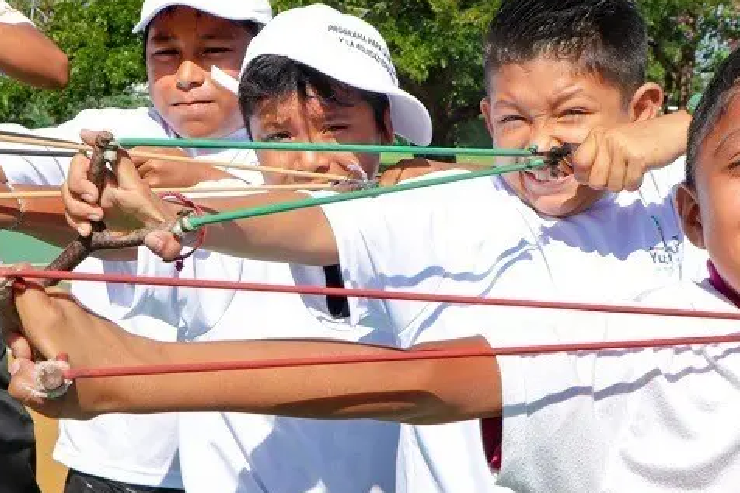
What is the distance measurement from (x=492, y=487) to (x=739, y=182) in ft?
2.63

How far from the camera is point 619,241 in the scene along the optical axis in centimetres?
242

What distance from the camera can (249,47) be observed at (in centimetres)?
264

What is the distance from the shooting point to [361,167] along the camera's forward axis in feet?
8.34

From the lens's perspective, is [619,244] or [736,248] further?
[619,244]

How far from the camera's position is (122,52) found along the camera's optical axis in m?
14.8

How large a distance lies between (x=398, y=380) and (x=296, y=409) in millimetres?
114

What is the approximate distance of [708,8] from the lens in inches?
614

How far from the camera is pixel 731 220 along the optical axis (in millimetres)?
1638

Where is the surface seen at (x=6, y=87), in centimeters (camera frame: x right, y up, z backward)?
(-427, 187, -1623)

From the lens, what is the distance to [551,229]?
7.76ft

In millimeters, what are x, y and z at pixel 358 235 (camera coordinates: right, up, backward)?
(-19, 17, -2236)

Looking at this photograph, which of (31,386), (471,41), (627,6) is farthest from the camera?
(471,41)

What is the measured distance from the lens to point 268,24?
9.06 feet

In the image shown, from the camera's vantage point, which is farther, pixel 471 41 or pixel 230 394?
pixel 471 41

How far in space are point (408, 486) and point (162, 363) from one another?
3.20 feet

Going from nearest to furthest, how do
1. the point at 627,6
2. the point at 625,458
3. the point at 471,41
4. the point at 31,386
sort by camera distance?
1. the point at 31,386
2. the point at 625,458
3. the point at 627,6
4. the point at 471,41

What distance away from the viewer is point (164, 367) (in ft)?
4.64

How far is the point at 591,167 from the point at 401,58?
1374 cm

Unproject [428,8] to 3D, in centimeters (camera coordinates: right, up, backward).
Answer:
(68, 281, -1670)

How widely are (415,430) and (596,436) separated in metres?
0.75

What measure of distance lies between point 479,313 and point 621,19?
0.67 m
